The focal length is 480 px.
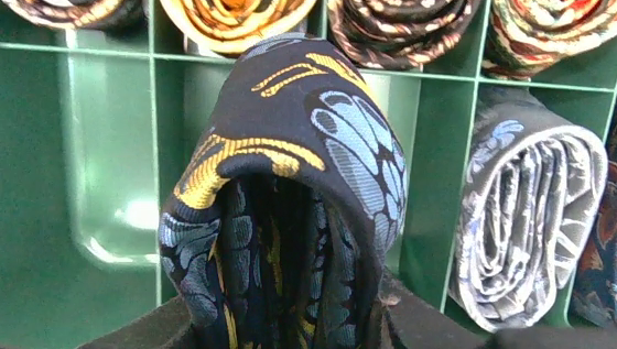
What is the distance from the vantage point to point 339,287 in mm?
93

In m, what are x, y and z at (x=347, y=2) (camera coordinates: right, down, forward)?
(0.014, -0.059, 0.168)

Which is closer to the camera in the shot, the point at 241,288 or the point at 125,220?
the point at 241,288

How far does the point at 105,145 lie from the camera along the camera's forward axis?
0.236 metres

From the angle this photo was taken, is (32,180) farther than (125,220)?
No

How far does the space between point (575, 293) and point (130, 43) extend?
232mm

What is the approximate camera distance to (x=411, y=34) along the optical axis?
0.572 ft

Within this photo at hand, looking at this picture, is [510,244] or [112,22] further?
[510,244]

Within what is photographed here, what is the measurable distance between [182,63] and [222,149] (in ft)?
0.522

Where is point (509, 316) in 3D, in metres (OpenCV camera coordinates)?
(0.092, 0.065, 0.212)

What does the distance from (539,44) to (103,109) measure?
0.192 meters

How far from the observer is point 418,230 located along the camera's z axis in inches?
8.95

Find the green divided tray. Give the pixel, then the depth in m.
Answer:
(23, 178), 0.199 m

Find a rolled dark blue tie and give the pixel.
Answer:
[284, 221]

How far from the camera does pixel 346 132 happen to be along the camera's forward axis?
0.084m

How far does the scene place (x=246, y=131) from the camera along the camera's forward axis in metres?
0.079

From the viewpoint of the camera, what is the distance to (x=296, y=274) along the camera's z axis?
0.108m

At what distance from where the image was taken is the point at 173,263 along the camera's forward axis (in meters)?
0.078

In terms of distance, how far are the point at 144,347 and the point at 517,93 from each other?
0.644 ft
